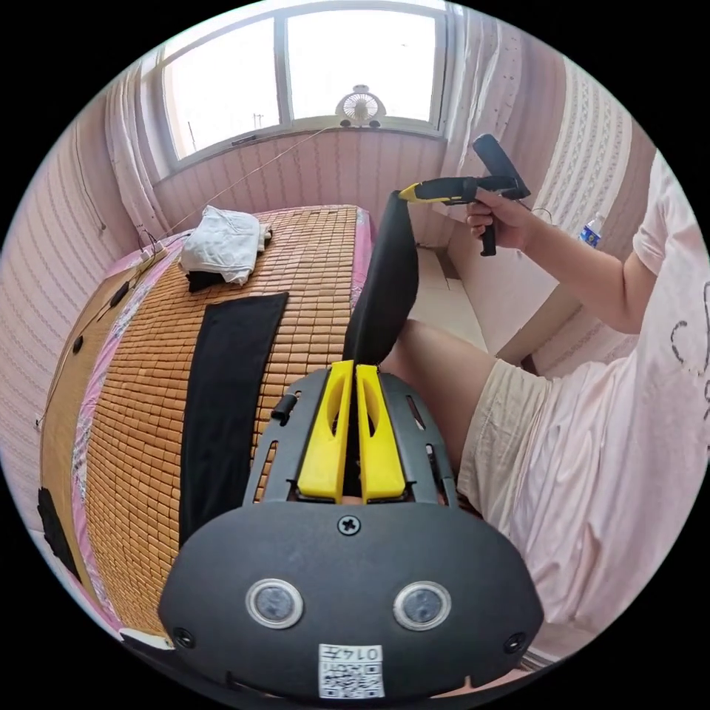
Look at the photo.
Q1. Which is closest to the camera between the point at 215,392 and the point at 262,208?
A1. the point at 215,392

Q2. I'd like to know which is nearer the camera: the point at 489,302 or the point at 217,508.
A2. the point at 217,508

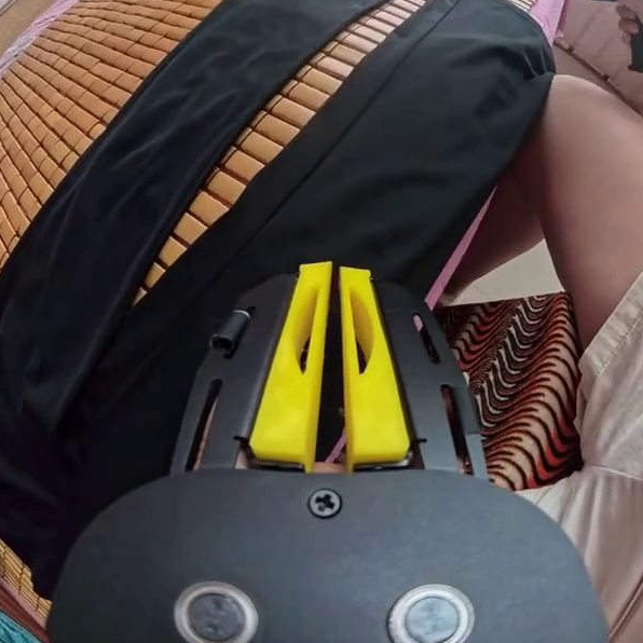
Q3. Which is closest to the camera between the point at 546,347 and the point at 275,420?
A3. the point at 275,420

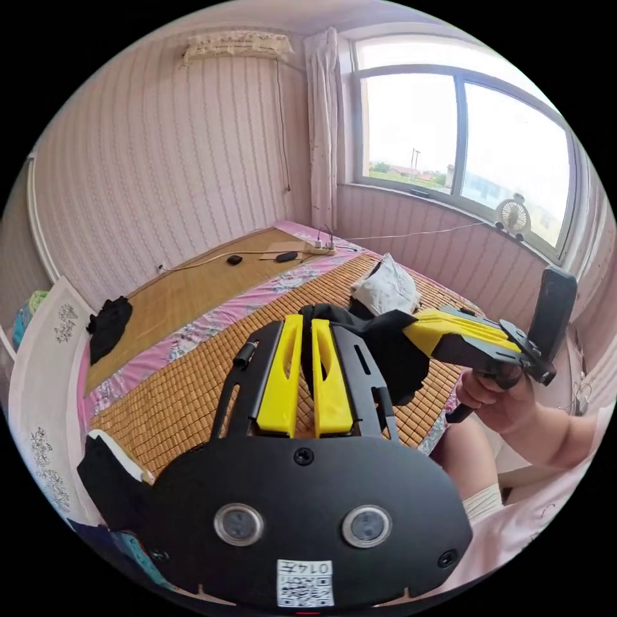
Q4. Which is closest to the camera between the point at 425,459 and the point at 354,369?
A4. the point at 425,459

